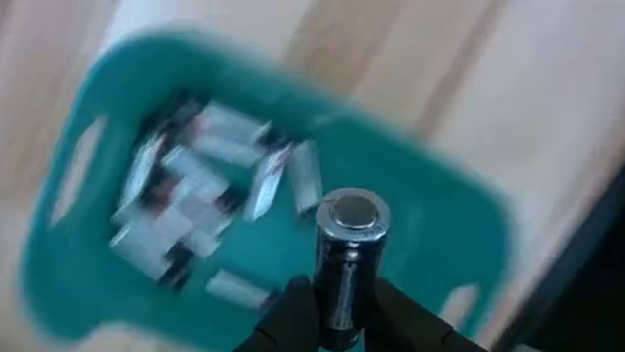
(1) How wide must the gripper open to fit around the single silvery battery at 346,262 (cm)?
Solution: 1.2 cm
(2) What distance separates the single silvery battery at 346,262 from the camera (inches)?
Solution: About 3.1 in.
